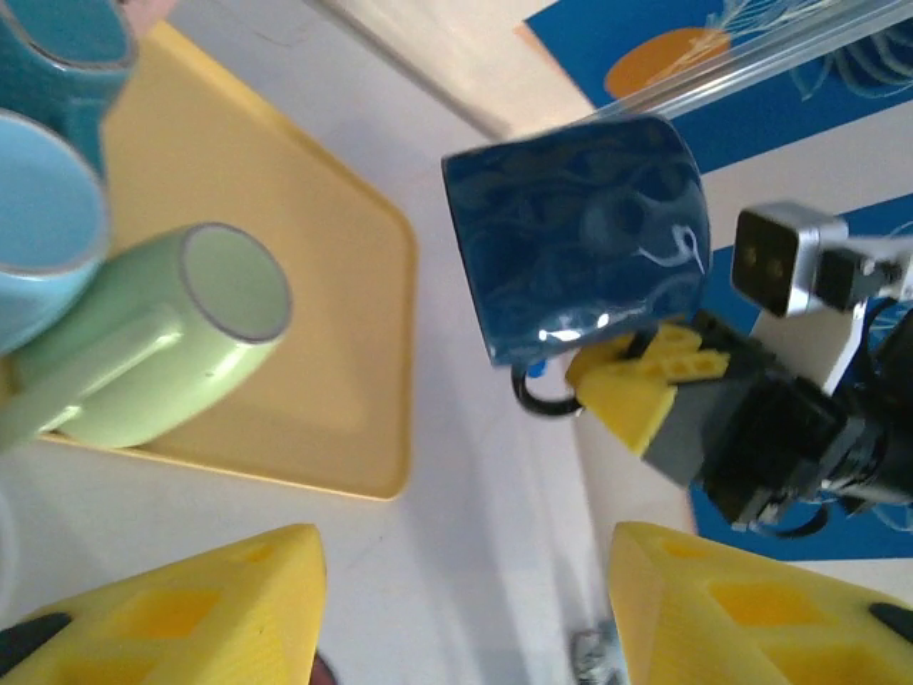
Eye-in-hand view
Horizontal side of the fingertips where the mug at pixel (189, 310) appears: left
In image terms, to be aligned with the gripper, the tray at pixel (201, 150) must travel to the right.
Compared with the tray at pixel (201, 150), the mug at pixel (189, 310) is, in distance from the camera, closer.
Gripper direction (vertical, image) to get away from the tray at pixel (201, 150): down.
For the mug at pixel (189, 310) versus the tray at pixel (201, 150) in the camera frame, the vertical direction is down.
